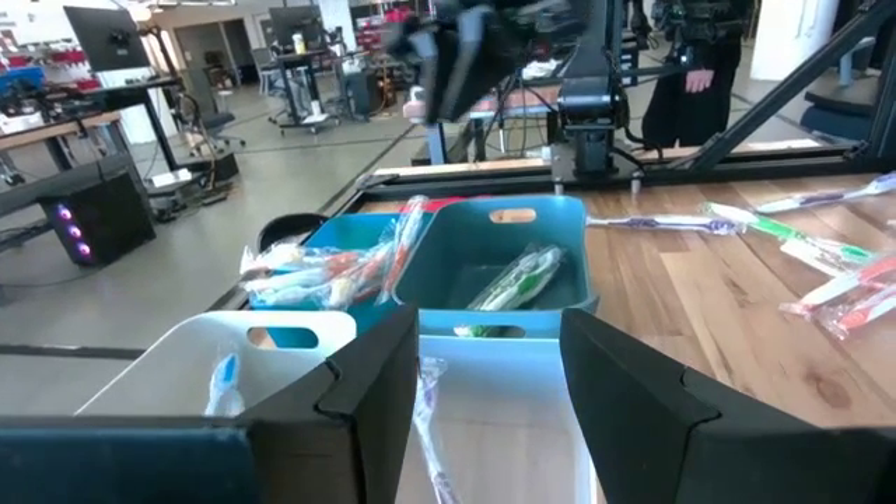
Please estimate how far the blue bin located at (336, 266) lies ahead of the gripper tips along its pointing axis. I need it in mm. It's 290 millimetres.
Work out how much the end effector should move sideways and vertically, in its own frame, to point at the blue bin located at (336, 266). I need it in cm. The gripper should go 11.6 centimetres to the left and 9.6 centimetres down.
